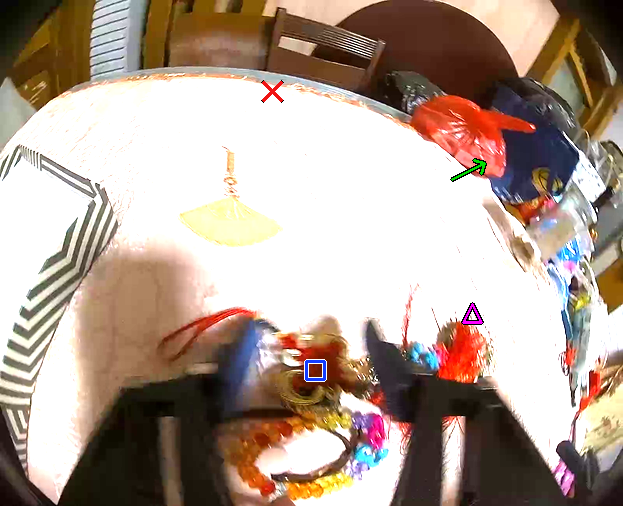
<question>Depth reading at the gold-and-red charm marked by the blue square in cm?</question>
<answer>11.5 centimetres</answer>
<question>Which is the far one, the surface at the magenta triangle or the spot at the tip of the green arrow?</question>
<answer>the spot at the tip of the green arrow</answer>
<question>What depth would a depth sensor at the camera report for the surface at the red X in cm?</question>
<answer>29.8 centimetres</answer>
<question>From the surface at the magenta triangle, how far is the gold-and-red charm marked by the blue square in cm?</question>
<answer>16.8 centimetres</answer>
